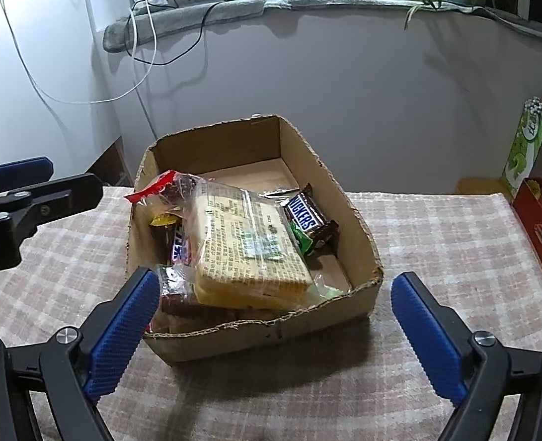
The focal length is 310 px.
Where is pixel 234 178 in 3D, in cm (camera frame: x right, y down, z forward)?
(-4.4, -5.0, 36.4)

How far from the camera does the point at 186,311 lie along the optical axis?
0.678ft

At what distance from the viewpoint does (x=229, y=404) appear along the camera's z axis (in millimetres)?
184

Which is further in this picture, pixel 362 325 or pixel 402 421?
pixel 362 325

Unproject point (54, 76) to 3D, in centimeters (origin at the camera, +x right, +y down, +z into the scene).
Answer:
(-48.3, -30.3, 49.7)

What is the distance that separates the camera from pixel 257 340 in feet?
0.613

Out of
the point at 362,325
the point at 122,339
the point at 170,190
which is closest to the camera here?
the point at 122,339

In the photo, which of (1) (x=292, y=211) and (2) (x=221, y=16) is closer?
(1) (x=292, y=211)

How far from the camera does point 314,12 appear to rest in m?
0.505

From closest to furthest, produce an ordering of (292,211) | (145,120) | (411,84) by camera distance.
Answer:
1. (292,211)
2. (411,84)
3. (145,120)

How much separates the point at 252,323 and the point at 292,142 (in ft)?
0.748

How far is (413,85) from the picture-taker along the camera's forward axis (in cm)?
57.2

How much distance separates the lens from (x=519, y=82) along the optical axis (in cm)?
49.3

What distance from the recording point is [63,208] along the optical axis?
117mm

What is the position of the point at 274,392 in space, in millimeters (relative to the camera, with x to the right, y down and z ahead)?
(2, 120, 190)

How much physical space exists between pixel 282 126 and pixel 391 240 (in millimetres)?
182

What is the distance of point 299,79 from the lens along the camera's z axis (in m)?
0.613

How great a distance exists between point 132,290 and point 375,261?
146 millimetres

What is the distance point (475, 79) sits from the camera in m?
0.524

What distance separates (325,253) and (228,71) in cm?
52.6

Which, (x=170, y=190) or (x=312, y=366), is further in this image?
(x=170, y=190)

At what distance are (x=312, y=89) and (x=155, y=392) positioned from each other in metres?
0.623

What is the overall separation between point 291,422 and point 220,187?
19.3 centimetres
